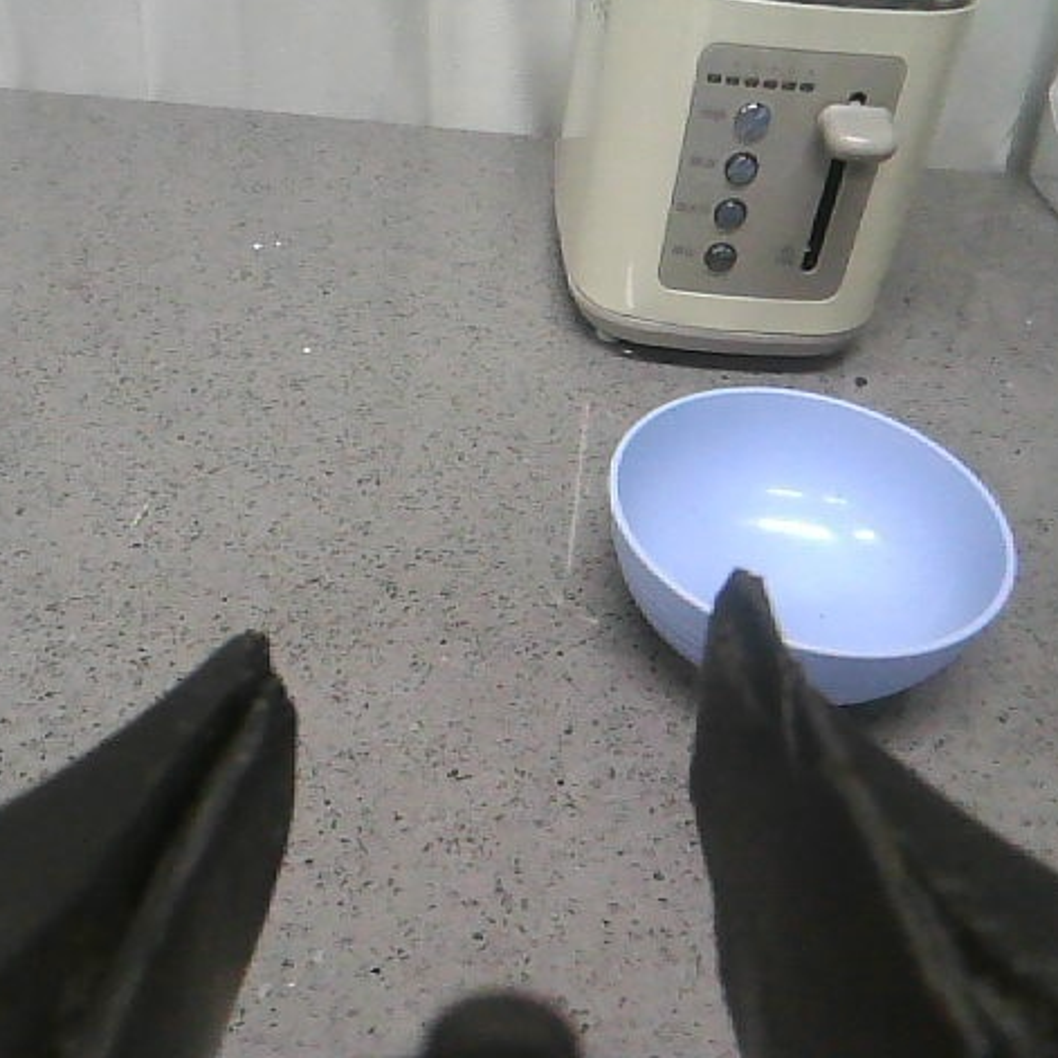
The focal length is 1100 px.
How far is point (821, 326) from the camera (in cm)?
50.7
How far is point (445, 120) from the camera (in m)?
0.726
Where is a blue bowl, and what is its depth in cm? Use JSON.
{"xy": [877, 540], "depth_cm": 41.0}
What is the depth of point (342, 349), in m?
0.514
